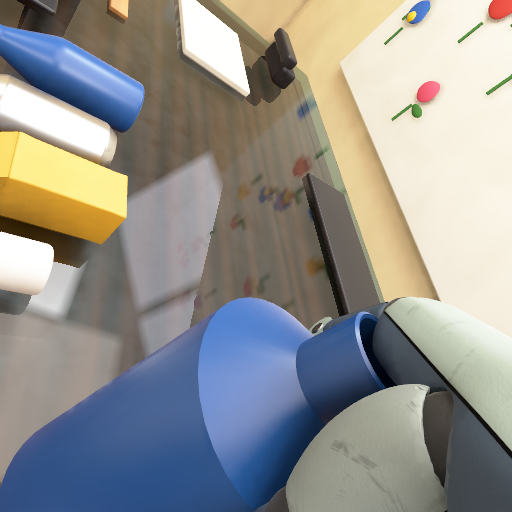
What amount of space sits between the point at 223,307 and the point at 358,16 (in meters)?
2.763

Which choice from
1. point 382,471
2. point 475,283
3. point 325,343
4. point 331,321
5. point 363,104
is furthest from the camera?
point 363,104

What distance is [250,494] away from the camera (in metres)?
0.093

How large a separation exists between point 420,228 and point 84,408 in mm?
1708

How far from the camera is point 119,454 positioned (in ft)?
0.381

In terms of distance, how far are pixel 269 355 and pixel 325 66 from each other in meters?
2.706

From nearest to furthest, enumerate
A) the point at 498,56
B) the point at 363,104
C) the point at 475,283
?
the point at 475,283 < the point at 498,56 < the point at 363,104

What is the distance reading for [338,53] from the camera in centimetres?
242.5

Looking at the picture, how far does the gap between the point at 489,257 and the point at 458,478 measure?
160.4 cm

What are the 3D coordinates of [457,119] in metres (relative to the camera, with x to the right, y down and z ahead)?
(0.857, -0.580, 1.674)

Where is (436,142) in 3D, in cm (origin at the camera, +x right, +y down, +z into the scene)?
(78.8, -49.5, 171.9)

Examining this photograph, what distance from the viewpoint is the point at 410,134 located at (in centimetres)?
182.8

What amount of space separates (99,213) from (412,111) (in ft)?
6.011

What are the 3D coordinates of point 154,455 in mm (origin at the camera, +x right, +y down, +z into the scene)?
(-27, 54, 106)

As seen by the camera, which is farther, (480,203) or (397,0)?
(397,0)

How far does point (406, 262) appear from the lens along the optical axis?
68.03 inches

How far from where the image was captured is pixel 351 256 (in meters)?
0.786

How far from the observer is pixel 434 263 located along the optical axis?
5.194 feet

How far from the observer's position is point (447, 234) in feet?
5.168

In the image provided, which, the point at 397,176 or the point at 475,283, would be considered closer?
the point at 475,283

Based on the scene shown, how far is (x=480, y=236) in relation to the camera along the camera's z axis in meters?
1.481

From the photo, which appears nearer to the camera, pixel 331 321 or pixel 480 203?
pixel 331 321

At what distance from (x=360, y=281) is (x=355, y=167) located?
1.459 metres
